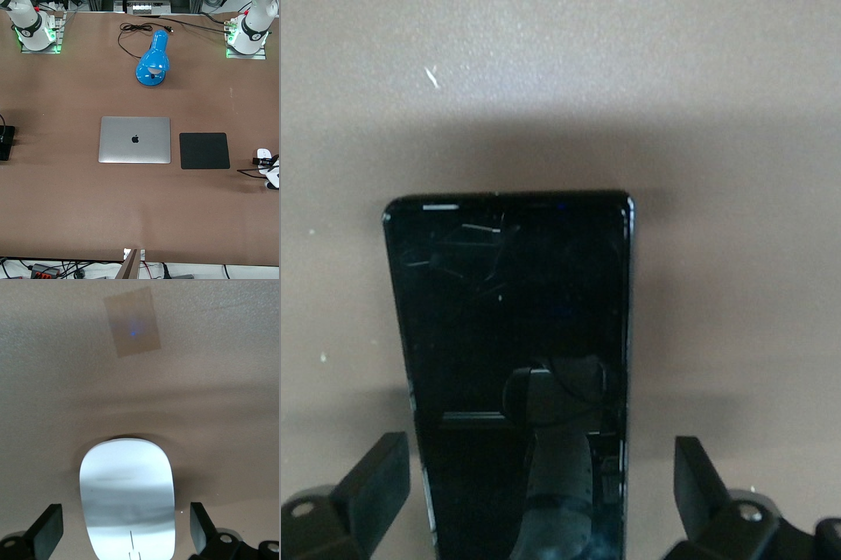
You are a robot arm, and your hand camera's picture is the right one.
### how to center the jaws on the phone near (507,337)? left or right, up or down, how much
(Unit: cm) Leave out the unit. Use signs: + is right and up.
-0.9, 4.8

